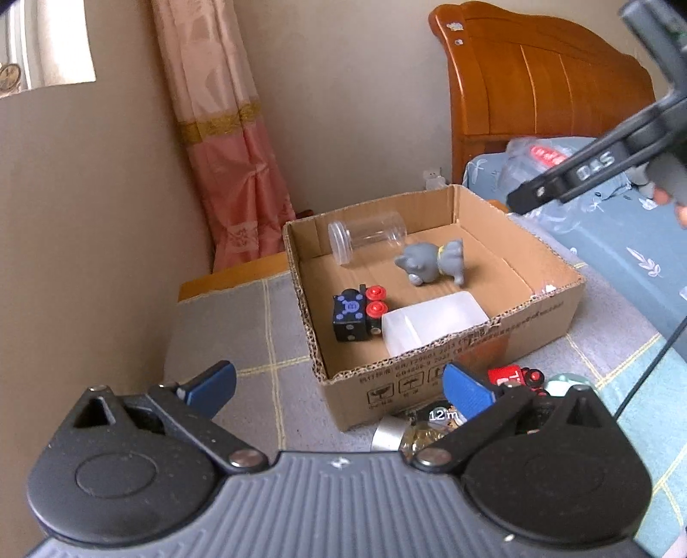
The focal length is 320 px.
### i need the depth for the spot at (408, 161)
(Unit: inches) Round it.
Its depth is about 47 inches.

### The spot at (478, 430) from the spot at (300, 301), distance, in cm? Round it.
It comes to 21 centimeters.

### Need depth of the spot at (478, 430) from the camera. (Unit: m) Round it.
Its depth is about 0.07 meters.

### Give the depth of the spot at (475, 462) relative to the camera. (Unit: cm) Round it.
5 centimeters or so.

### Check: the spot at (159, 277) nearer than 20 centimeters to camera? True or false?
False

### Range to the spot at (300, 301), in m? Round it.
About 0.27 meters from the camera.

